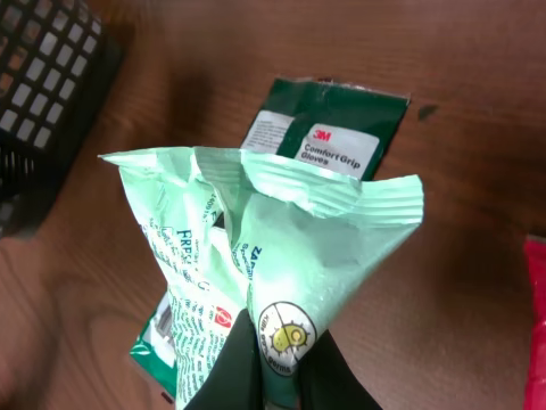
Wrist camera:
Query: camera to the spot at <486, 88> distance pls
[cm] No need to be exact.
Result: About 26 cm from the camera.
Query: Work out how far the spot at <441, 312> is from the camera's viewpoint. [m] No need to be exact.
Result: Looks like 0.23 m.
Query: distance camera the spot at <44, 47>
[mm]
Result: Looks like 448 mm.
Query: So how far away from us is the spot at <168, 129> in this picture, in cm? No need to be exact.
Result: Around 43 cm.
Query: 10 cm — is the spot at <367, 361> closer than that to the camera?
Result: nope
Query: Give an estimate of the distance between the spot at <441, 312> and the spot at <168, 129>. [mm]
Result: Looks like 339 mm.
